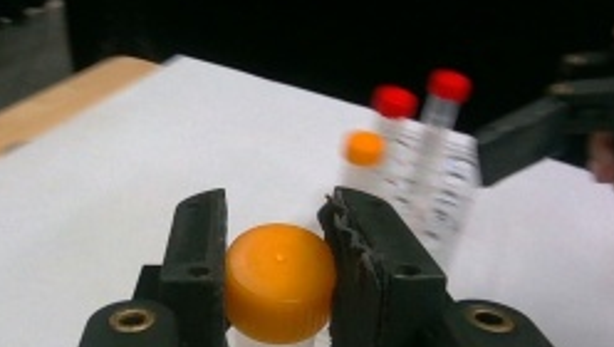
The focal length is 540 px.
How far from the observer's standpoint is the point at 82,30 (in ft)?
4.78

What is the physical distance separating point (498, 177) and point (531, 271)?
0.640ft

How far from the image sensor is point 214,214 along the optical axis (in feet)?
0.31

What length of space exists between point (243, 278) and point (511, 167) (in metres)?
0.19

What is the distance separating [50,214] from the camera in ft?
1.30

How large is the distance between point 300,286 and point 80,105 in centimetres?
56.2

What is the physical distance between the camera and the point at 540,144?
24.8 cm

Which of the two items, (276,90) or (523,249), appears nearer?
(523,249)

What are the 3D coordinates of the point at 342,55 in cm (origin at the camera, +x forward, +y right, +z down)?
(111.5, 6.6, -23.1)

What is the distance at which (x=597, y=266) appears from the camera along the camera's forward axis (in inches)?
16.85

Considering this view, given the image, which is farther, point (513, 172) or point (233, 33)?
point (233, 33)

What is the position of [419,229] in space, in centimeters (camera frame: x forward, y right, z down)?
(32.9, 6.5, 3.4)

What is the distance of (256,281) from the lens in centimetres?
9.0

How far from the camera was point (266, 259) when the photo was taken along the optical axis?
0.307 ft

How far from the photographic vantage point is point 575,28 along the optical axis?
3.051 feet

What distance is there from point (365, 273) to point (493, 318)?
18 mm

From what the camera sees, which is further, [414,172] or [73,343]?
[414,172]
